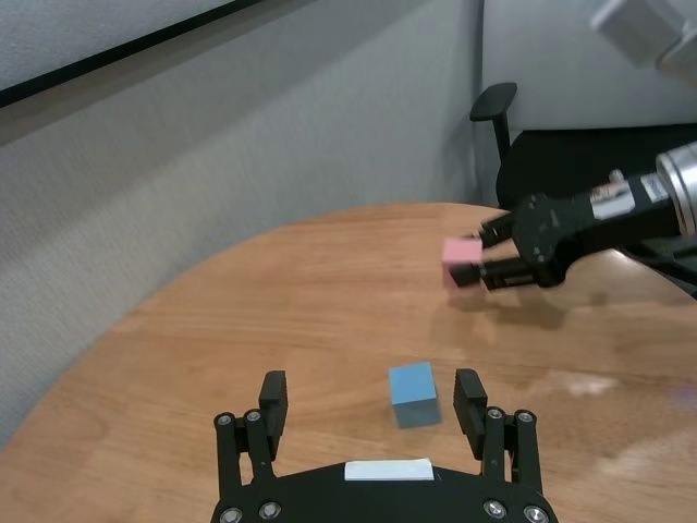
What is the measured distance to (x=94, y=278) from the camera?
0.46 meters

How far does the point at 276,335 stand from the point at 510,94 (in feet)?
3.39

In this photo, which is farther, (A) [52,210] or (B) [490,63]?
(B) [490,63]

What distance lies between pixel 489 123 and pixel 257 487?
139.1cm

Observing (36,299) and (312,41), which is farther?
(312,41)

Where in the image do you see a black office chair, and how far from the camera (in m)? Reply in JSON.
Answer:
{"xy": [497, 121], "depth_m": 1.170}

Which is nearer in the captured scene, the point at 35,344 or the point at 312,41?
the point at 35,344

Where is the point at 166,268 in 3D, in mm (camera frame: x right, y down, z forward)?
(-222, 3, 534)

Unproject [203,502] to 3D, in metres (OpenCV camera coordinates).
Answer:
(-0.097, 0.164, 0.294)

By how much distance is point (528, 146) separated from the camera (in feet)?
4.00

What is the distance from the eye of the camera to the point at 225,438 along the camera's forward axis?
0.14 meters

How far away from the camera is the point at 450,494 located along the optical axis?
10.0cm

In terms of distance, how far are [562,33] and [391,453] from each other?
46.83 inches

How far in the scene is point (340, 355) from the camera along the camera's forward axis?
0.37m

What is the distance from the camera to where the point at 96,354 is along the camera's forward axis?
452mm

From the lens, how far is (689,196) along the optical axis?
25.3 centimetres

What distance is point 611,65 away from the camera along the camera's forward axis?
1079 millimetres

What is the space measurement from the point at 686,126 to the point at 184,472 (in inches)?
53.76
